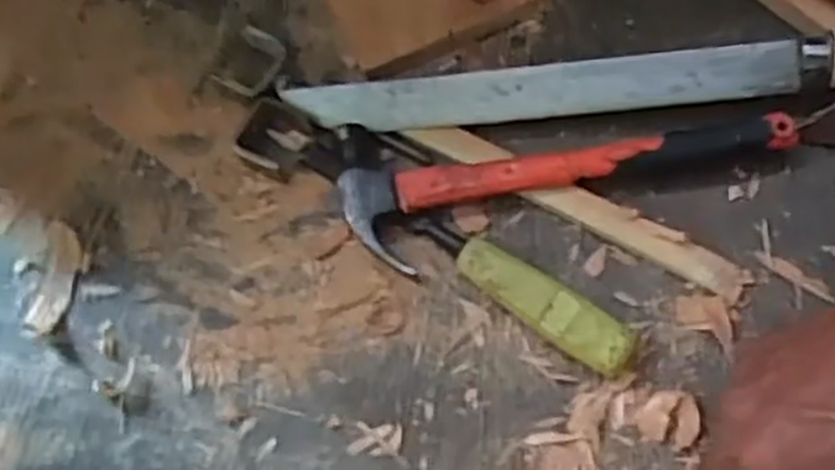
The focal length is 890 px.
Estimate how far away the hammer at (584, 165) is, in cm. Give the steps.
Edges: (340, 200), (799, 142)
Real size across the view: about 27.0 cm
Size in pixels = sqrt((799 - 340)^2 + (200 - 142)^2) = 463 px
Distance from the camera = focal length * real size / size in pixels = 890 * 27.0 / 463 = 51.9 cm
